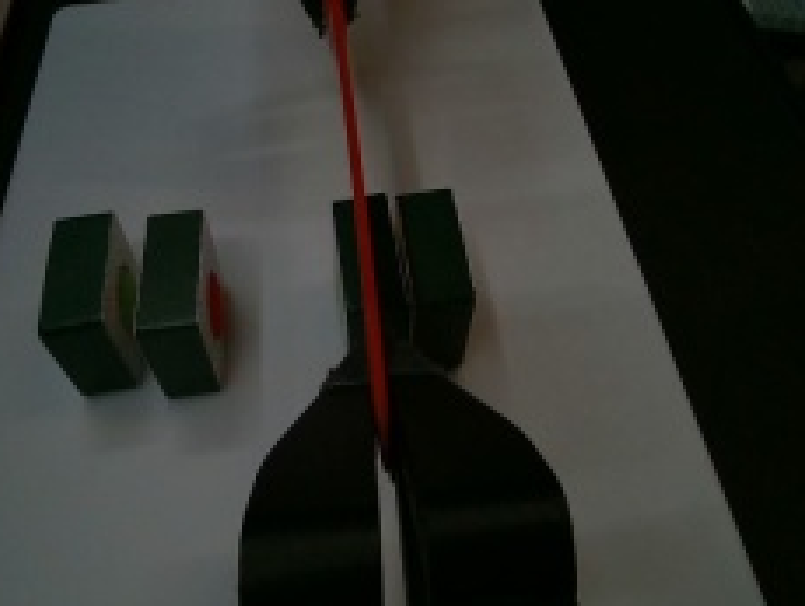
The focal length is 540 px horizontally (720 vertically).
gripper aperture needed for the thin block at (442,295)? 18 millimetres
In this picture, how far from the camera is the thin block at (442,295)? 164 millimetres
